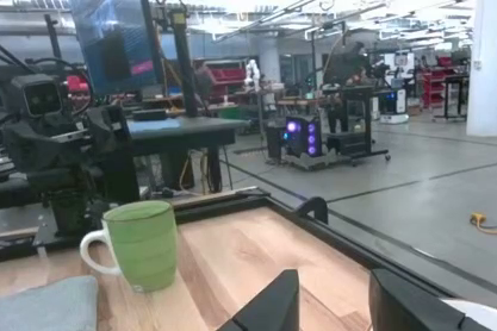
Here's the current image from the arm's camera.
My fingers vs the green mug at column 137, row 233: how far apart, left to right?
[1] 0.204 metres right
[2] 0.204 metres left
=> [2] 0.204 metres left
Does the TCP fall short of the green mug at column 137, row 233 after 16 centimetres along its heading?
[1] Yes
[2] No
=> [1] Yes
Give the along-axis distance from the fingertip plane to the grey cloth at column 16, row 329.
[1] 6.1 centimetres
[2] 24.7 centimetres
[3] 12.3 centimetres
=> [2] 24.7 centimetres
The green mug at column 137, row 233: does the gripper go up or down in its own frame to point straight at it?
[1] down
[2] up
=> [1] down
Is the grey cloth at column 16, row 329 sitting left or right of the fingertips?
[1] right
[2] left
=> [2] left
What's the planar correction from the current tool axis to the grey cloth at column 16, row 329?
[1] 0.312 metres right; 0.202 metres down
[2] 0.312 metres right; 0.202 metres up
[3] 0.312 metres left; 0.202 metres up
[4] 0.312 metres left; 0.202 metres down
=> [4] 0.312 metres left; 0.202 metres down
